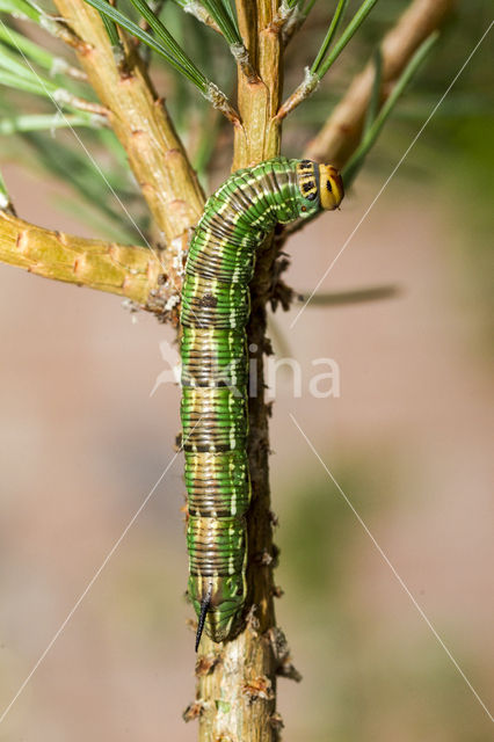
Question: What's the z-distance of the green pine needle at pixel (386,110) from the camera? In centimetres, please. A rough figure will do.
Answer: about 13 cm

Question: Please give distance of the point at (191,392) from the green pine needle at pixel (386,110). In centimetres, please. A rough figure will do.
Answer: about 4 cm

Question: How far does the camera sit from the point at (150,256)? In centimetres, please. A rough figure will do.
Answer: about 12 cm

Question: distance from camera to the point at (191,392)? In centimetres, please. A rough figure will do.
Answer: about 12 cm

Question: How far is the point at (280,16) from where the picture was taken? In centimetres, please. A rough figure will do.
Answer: about 10 cm

